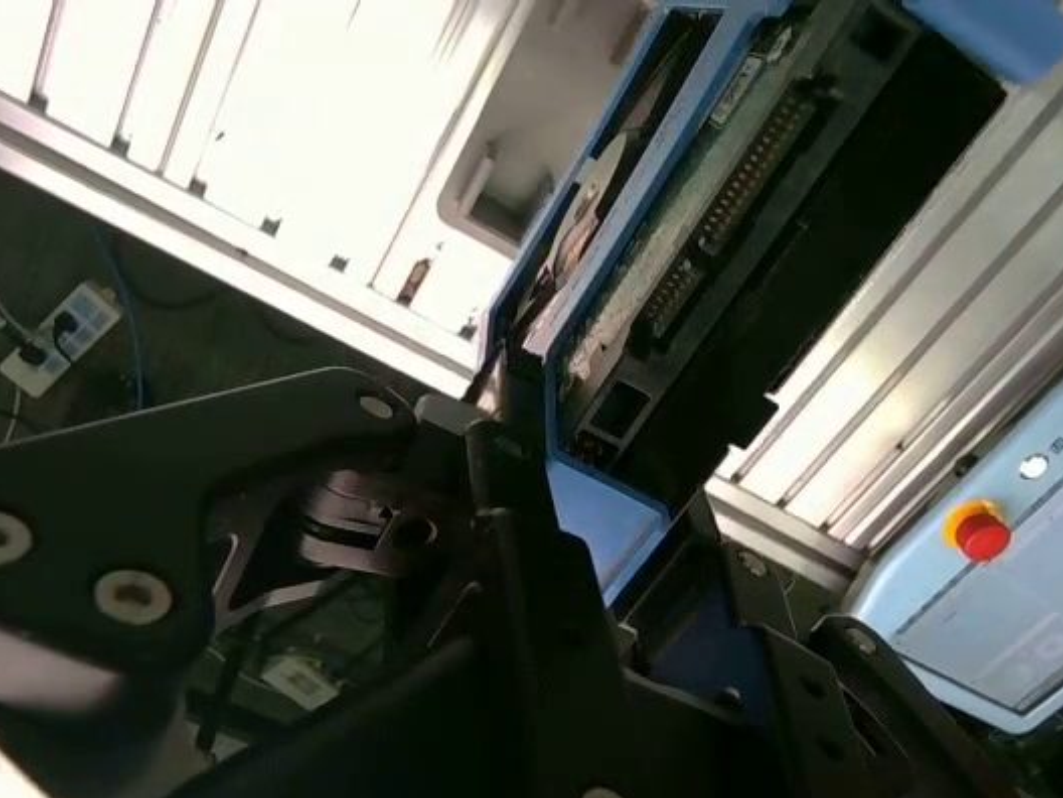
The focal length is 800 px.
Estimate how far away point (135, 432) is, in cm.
8.6
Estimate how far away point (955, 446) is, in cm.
51.5
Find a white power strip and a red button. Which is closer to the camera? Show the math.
White power strip: at (91, 307), depth: about 126.9 cm
Red button: at (983, 535), depth: about 47.7 cm
Compare the depths: 47.7 < 126.9
Closer: red button
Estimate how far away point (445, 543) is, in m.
0.12
